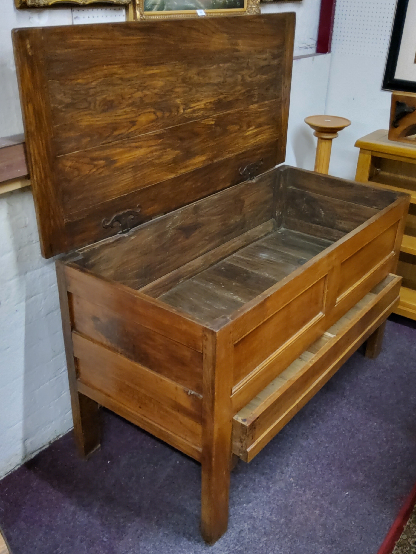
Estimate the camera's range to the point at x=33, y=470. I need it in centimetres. 344.0 centimetres, roughly.
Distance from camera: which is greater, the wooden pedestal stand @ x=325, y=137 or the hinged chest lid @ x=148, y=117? The wooden pedestal stand.
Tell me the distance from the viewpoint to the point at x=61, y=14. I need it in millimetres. Depth: 3086 millimetres.
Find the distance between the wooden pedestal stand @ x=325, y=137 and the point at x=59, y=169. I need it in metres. Just about 1.767 metres.
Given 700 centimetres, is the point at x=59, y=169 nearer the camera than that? yep
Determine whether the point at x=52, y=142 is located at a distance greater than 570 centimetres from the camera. nope
